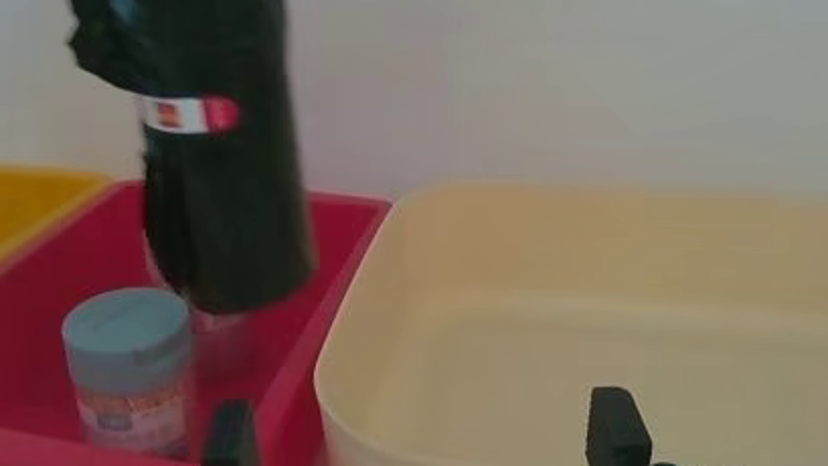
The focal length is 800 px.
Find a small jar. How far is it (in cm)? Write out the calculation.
Pixel: (126, 337)
Edges: (69, 372), (189, 372)
Span in the image = 189 - 69 = 120 px
True span ≈ 4.4 cm
Depth = focal length * true span / span in the image = 800 * 4.4 / 120 = 29.3 cm
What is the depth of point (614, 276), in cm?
42.9
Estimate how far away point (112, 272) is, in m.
0.446
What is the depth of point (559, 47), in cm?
43.6
